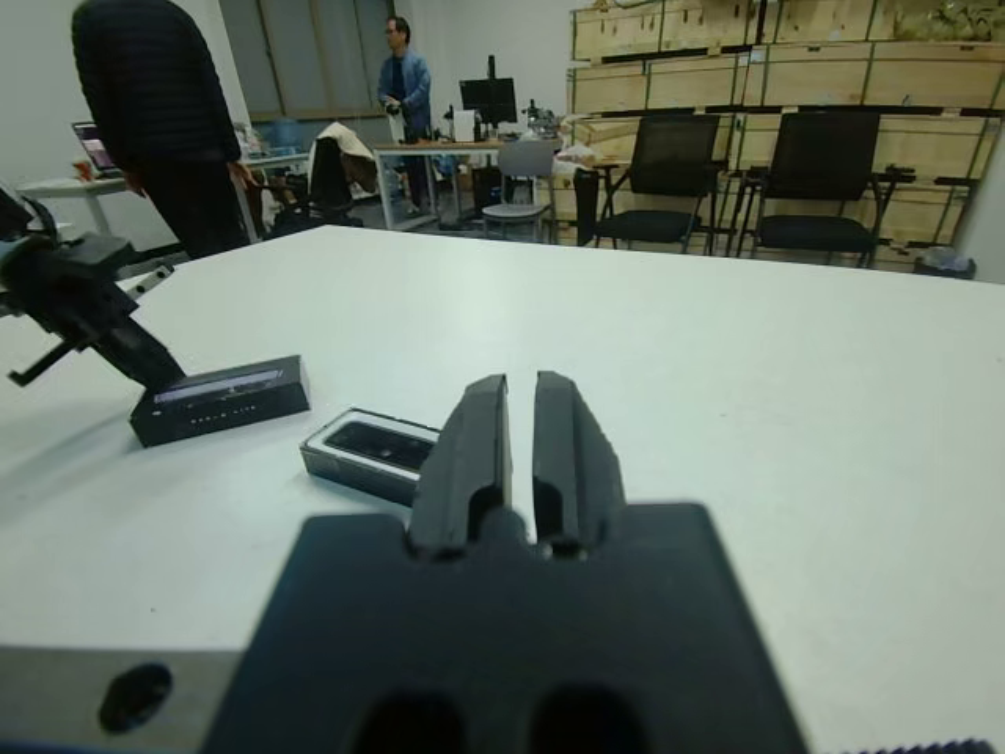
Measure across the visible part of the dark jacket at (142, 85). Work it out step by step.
Physical span ~ 39.8 cm
Endpoints: (88, 102), (213, 65)
Span in pixels = sqrt((213 - 88)**2 + (102 - 65)**2) = 130 px
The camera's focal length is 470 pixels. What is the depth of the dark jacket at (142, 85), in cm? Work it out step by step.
Depth = focal length * physical span / span in pixels = 470 * 39.8 / 130 = 143.9 cm
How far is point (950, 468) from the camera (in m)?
0.277
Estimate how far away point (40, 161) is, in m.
2.743
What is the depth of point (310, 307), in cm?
56.7
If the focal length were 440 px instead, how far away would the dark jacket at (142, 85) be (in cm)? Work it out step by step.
Depth = focal length * physical span / span in pixels = 440 * 39.8 / 130 = 134.7 cm
